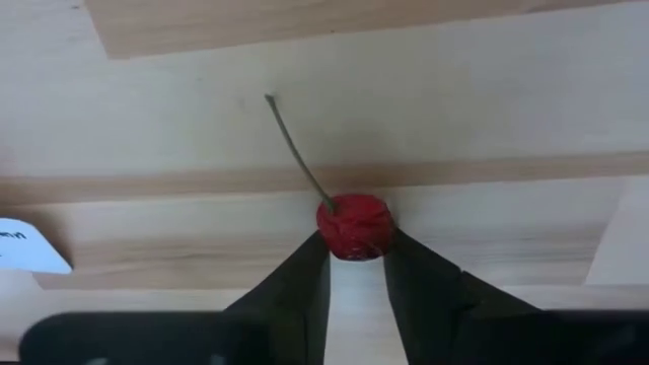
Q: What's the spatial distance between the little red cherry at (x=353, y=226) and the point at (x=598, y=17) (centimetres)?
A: About 7.0cm apart.
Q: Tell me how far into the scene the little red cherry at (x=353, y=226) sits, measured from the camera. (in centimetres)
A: About 8.6cm.
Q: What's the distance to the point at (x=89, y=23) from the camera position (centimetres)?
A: Close to 7.9cm.
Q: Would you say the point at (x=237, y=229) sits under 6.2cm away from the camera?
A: No.
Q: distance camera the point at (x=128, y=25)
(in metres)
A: It's roughly 0.078m from the lens.
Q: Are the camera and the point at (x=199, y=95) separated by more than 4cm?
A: Yes.
